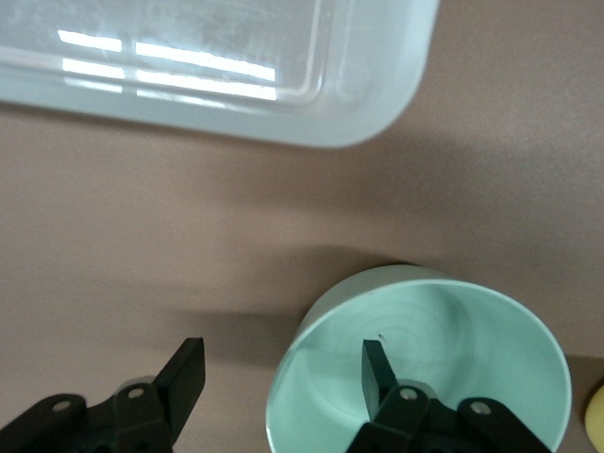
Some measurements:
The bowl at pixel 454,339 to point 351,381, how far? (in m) 0.054 metres or so.
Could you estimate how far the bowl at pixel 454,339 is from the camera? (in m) 0.175 metres or so.
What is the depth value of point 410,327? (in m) 0.174 metres, roughly.
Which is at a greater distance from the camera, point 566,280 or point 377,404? I'd go with point 566,280.
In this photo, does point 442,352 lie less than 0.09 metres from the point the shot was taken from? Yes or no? No.
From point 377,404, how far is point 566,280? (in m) Around 0.120 metres.
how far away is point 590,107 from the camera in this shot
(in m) 0.153 metres from the camera.
